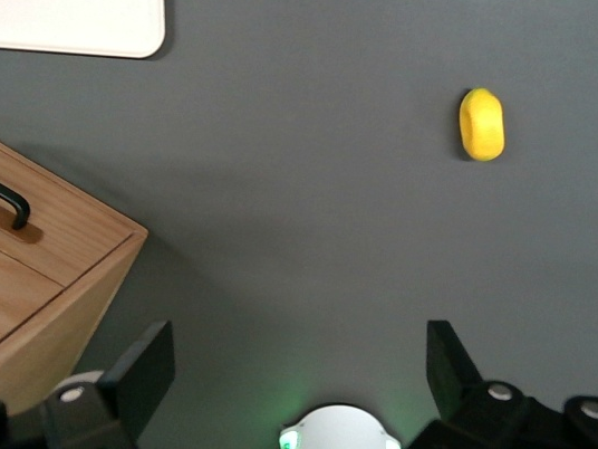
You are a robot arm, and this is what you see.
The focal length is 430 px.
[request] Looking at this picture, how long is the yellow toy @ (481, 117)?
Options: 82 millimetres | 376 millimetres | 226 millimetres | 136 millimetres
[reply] 82 millimetres
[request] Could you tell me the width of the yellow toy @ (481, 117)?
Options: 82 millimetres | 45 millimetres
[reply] 45 millimetres
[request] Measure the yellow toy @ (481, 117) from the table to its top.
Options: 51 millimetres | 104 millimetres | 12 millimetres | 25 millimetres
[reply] 51 millimetres
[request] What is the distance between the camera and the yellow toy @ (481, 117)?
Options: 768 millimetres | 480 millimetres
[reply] 480 millimetres
